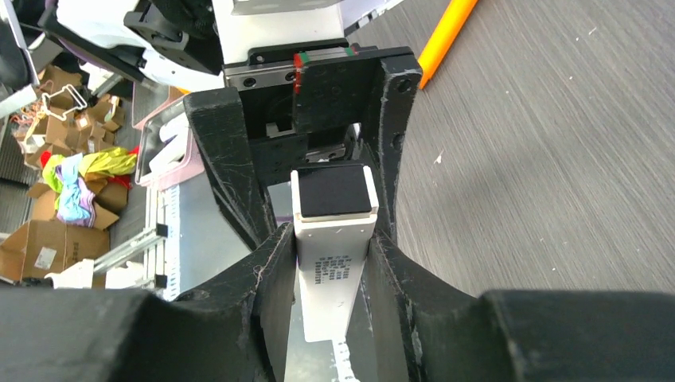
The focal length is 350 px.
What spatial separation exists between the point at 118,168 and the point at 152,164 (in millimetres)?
1904

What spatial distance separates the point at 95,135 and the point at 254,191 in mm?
3172

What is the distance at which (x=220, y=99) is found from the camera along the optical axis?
0.459 feet

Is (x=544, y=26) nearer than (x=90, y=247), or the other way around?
(x=544, y=26)

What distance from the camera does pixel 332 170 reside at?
12.5 centimetres

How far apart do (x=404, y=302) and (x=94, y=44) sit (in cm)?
48.1

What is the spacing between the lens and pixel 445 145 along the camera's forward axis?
49.2cm

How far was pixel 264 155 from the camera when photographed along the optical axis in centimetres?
19.8

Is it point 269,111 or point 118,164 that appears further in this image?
point 118,164

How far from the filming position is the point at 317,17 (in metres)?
0.16

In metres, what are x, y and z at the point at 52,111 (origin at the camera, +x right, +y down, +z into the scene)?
(-2.414, -0.682, 2.860)

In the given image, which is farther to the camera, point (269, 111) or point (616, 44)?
point (616, 44)

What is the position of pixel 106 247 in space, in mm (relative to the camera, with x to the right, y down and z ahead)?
(-1618, 387, 2366)

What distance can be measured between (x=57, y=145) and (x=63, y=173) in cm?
48.7

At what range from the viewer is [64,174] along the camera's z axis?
2.28 metres

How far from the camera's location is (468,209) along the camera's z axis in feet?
1.48

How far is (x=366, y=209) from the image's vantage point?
0.382 feet
